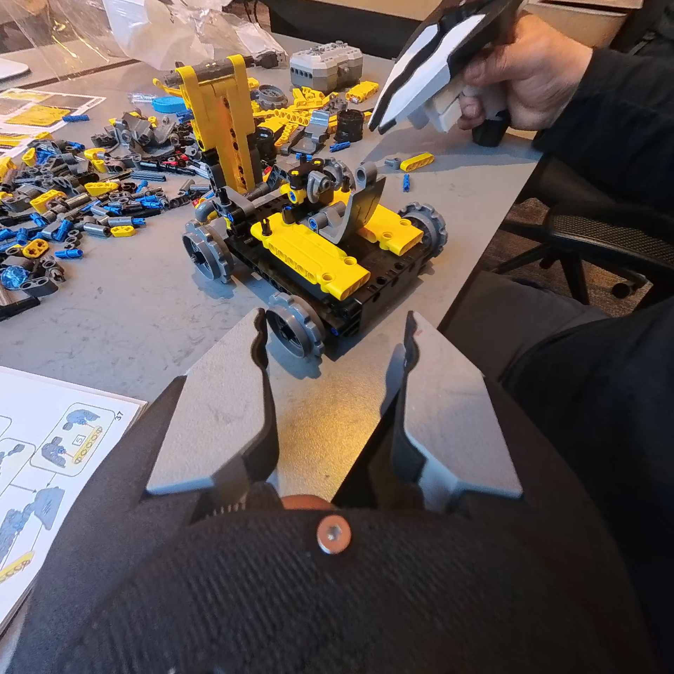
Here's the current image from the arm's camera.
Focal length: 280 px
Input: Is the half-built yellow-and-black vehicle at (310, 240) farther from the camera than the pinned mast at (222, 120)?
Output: No
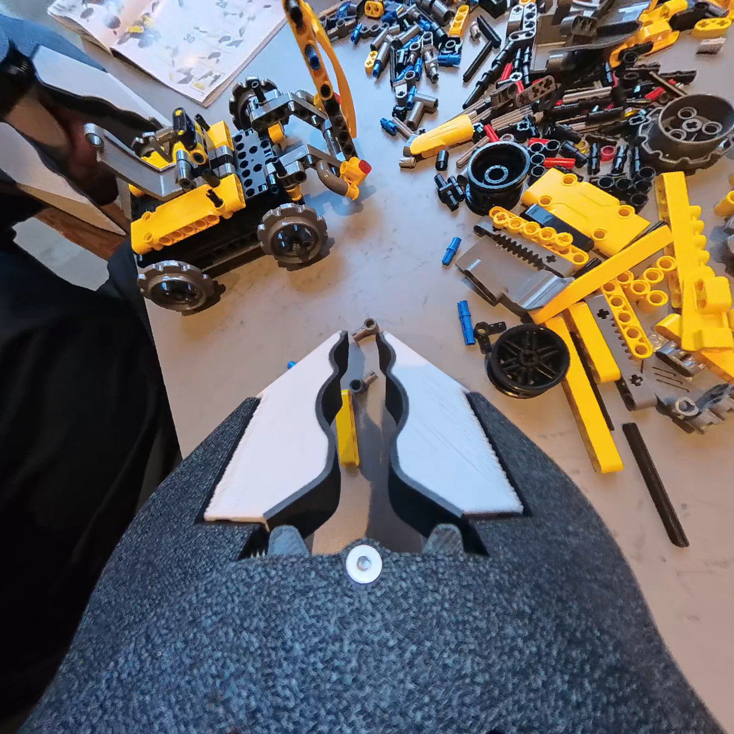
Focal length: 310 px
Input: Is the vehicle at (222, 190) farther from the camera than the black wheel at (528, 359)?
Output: Yes
